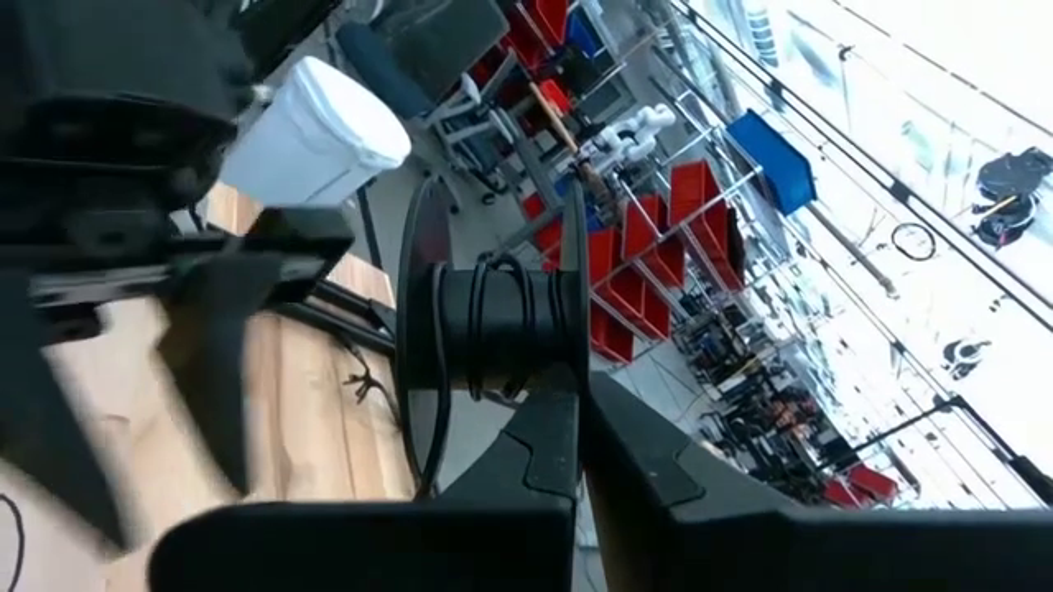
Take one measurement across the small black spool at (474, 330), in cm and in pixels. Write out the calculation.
Real span ≈ 4.1 cm
Opposite edges: (397, 330), (588, 330)
Apparent span = 588 - 397 = 191 px
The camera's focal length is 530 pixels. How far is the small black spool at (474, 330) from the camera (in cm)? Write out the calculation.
Distance from the camera = focal length · real span / apparent span = 530 · 4.1 / 191 = 11.4 cm
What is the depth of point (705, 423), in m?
4.559
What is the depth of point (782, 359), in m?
4.459
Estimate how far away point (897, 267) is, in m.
3.863
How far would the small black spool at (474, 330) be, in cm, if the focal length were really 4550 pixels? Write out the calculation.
Distance from the camera = focal length · real span / apparent span = 4550 · 4.1 / 191 = 97.7 cm
